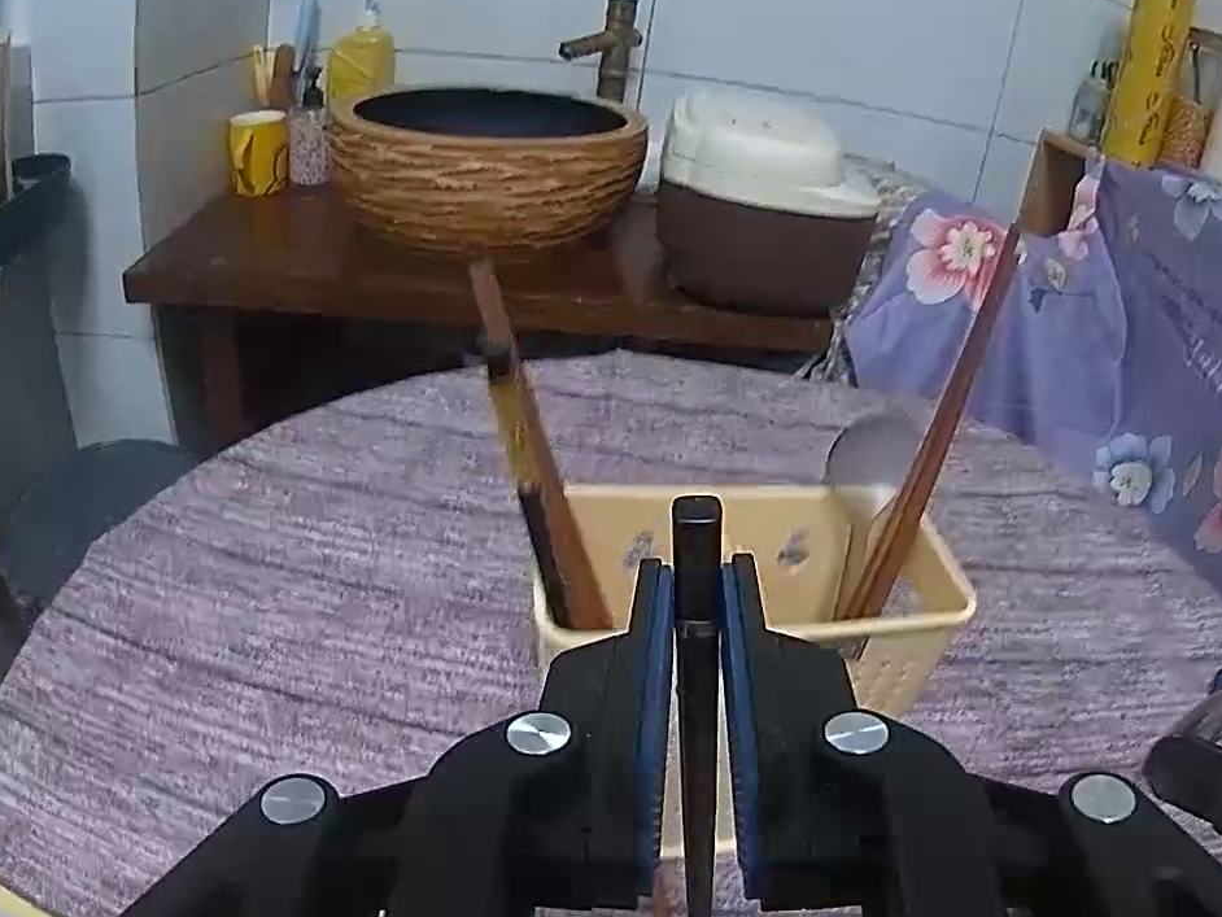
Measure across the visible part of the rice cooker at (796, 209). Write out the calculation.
Real span ≈ 22.0 cm
Opposite edges: (659, 187), (875, 223)
Span in pixels = √((875 - 659)² + (223 - 187)²) = 219 px
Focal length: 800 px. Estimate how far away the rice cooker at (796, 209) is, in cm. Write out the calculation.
Distance = focal length × real span / span in pixels = 800 × 22.0 / 219 = 80.4 cm
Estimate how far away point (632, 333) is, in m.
0.80
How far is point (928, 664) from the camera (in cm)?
25.0
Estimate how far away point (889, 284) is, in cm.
84.9
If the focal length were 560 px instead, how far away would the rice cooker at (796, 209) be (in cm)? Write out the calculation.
Distance = focal length × real span / span in pixels = 560 × 22.0 / 219 = 56.3 cm
